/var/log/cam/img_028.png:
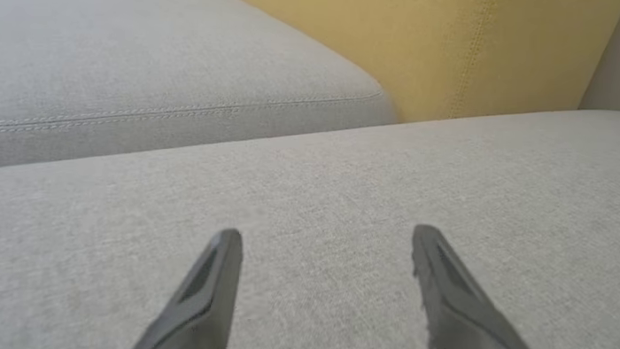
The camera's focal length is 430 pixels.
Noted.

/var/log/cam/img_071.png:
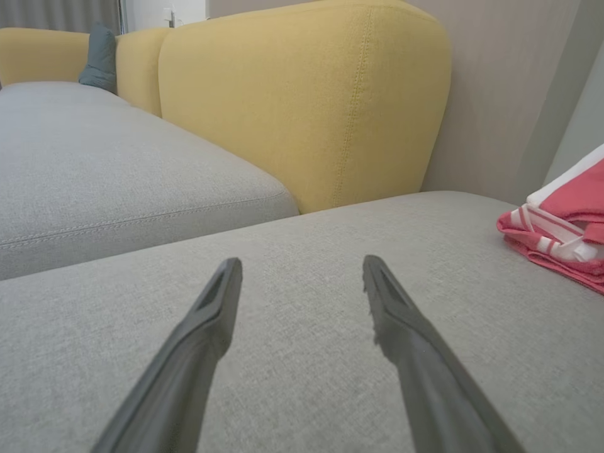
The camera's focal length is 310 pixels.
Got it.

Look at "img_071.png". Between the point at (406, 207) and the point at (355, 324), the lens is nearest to the point at (355, 324).
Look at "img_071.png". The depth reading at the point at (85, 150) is 55.5 cm.
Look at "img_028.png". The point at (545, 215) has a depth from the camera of 23.9 cm.
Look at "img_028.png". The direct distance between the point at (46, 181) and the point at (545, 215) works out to 28.0 cm.
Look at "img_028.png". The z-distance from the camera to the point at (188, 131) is 45.6 cm.
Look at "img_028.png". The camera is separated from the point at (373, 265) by 18.8 cm.
